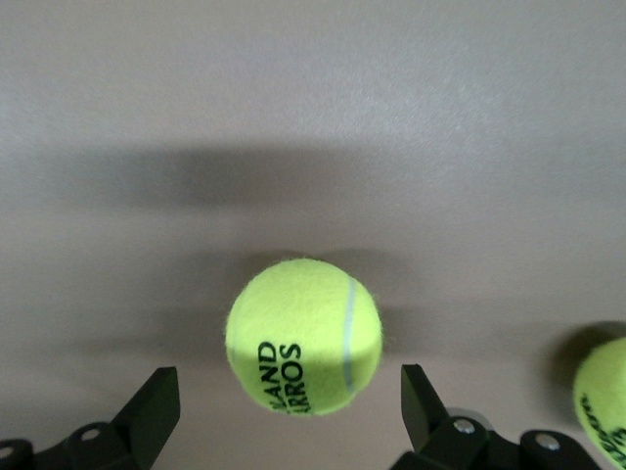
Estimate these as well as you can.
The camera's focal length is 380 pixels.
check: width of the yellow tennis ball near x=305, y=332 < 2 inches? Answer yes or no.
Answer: no
